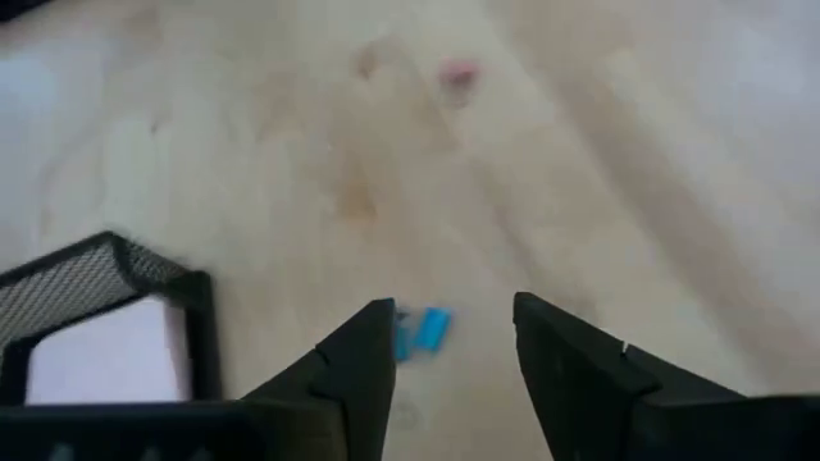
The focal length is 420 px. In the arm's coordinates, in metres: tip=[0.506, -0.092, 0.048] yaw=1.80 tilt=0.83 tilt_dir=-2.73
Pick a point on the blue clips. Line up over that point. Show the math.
Blue clips: pixel (423, 329)
Where the gripper would land: (469, 348)
Gap right in the picture ≈ -0.018 m
Gap up in the picture ≈ 0.007 m
Picture right, in the arm's axes = (cos(yaw), sin(yaw)) = (cos(1.80), sin(1.80)) = (-0.227, 0.974)
Picture up, in the arm's axes = (-sin(yaw), cos(yaw)) = (-0.974, -0.227)
Move = gap right · picture right + gap up · picture up = -0.018 · (-0.227, 0.974) + 0.007 · (-0.974, -0.227) = (-0.003, -0.019) m
Goal = tip + move = (0.506, -0.092) + (-0.003, -0.019) = (0.503, -0.111) m
Distance to move = √((-0.003)² + (-0.019)²) = 0.019 m
Lined up already (within 0.02 m)? 0.019 < 0.02, so yes
